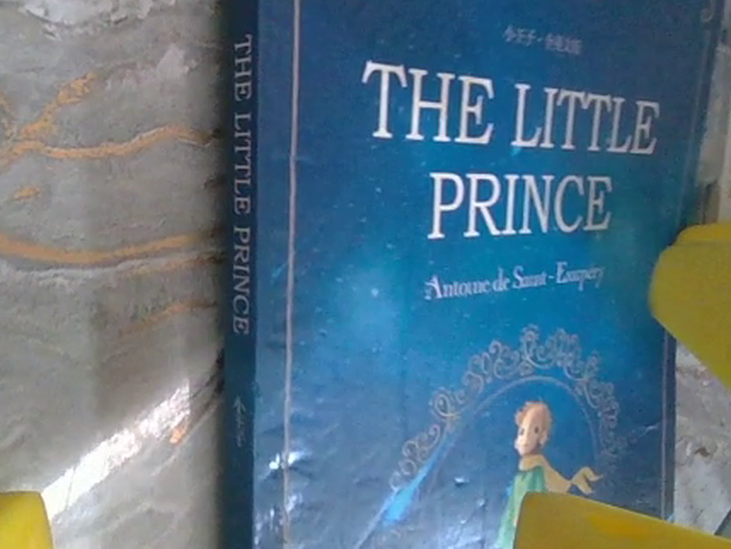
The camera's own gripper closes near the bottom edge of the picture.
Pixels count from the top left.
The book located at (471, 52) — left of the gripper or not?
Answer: No.
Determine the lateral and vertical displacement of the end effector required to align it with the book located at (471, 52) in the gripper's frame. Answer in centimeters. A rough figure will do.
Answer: 4 right / 6 up
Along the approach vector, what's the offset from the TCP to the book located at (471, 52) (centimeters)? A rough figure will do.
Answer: 7
